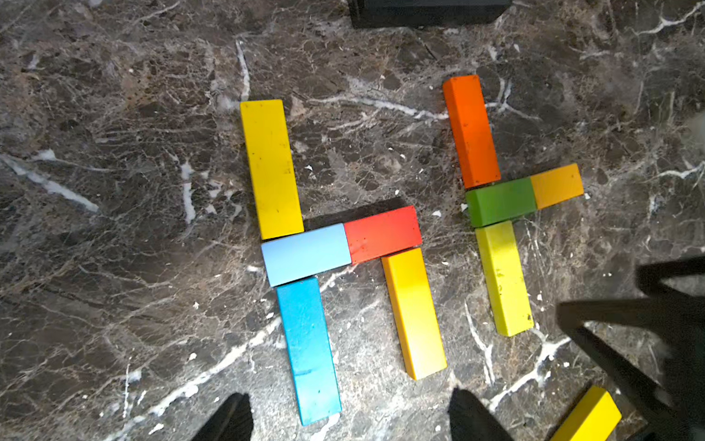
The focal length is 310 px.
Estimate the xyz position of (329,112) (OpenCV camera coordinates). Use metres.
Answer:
(-0.018, -0.080, 0.249)

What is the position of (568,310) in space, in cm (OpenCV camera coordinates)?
(12.8, 5.0, 18.6)

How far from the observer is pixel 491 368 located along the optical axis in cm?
27.5

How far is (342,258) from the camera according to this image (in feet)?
0.74

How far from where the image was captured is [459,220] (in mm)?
279

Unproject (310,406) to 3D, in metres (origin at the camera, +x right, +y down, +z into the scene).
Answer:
(-0.029, 0.119, 0.211)

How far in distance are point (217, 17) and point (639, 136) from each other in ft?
1.45

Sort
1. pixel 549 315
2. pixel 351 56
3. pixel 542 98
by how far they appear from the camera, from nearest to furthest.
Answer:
pixel 351 56
pixel 549 315
pixel 542 98

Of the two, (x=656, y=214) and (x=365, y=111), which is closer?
(x=365, y=111)

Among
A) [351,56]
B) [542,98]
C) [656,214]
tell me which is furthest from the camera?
[656,214]

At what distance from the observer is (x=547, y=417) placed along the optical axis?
287mm

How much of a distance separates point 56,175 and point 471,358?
12.88 inches

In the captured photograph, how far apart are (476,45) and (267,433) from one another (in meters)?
0.35

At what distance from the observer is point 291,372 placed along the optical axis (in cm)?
22.3

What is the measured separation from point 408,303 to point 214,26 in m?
0.24

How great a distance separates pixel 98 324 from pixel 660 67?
0.60 m

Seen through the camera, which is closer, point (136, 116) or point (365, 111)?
point (136, 116)

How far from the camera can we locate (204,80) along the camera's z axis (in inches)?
8.76

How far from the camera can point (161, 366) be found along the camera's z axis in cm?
19.9

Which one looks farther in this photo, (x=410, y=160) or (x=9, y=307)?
(x=410, y=160)

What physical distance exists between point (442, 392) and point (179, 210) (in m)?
0.24

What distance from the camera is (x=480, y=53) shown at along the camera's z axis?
301mm

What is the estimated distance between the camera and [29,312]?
18.0 centimetres
